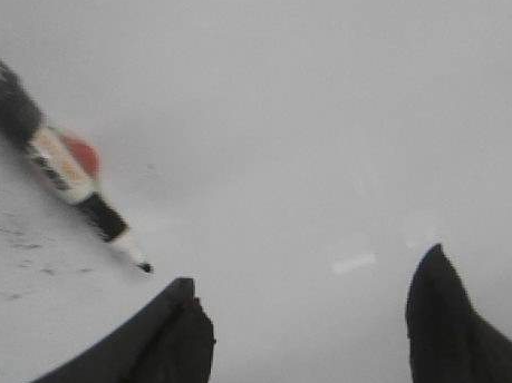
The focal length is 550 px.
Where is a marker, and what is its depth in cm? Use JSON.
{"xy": [64, 158], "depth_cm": 26.0}
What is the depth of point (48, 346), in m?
0.33
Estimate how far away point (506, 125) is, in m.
0.35
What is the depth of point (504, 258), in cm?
40.1
